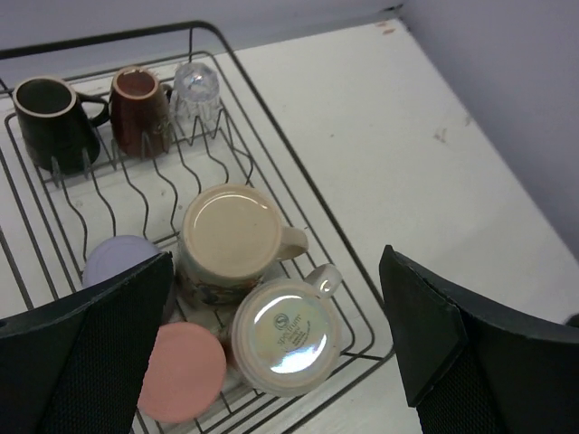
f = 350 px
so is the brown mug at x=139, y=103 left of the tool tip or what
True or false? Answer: True.
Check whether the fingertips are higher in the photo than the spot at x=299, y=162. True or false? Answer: False.
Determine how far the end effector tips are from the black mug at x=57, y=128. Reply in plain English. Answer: It measures 29.6 cm.
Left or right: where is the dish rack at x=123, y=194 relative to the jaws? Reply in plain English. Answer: Pretty sure it's left.
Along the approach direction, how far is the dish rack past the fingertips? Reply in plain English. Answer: Something like 21.4 cm.
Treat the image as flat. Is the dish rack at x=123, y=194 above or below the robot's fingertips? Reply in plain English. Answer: The dish rack at x=123, y=194 appears above the robot's fingertips in the image.
